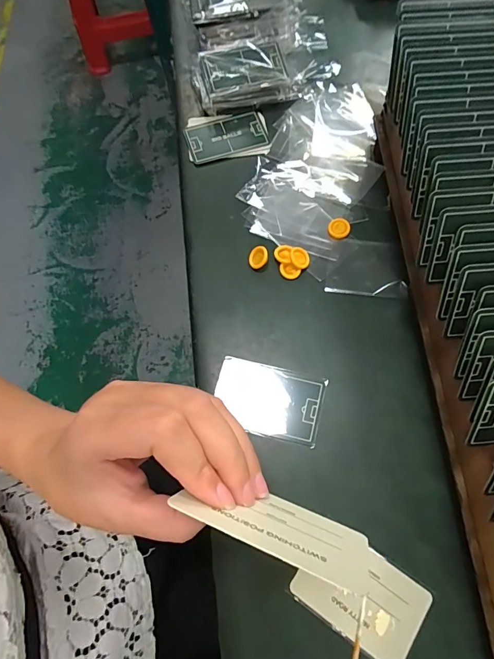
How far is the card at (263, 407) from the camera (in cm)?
30.7
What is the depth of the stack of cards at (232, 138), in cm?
40.8
